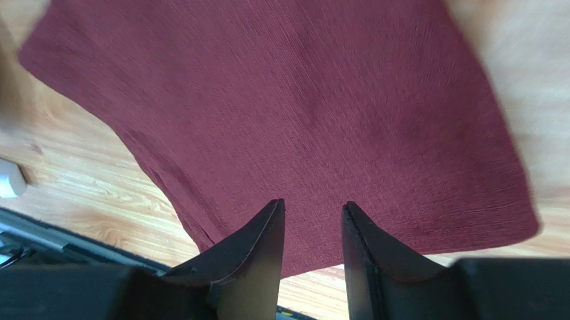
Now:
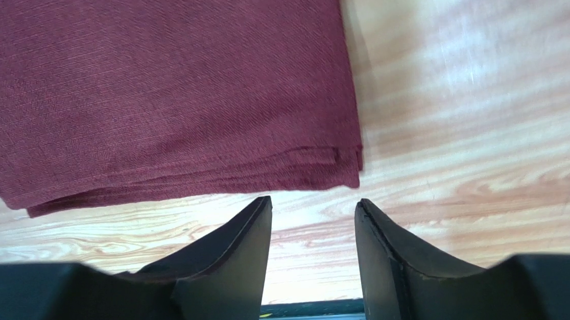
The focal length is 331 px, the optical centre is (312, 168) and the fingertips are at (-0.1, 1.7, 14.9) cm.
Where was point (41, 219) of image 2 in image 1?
[138, 174]
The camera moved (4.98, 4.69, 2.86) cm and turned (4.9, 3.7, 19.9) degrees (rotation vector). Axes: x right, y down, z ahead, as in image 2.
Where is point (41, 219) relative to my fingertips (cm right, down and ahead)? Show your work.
Match in image 1: (138, 174)
Lens distortion: small
Corrected for the turn = (138, 174) rotated by (-4.9, -3.7, -19.9) degrees = (126, 268)
Parallax in x = 126 - 41 = 85 px
Pixels from centre = 126 - 312 = -186 px
Depth = (focal length * move right - pixels from centre * move ahead) / parallax = (331 * 4.98 - (-186) * 2.86) / 85 = (1648.38 - (-531.96)) / 85 = 2180.34 / 85 = 25.7 cm
Right of the camera ≈ -21.5 cm
Down from the camera ≈ 4.0 cm
Offset = (right, down, depth) - fingertips = (-21.5, 4.0, 25.7) - (-0.1, 1.7, 14.9) = (-21.4, 2.3, 10.8) cm
Between the fingers? no
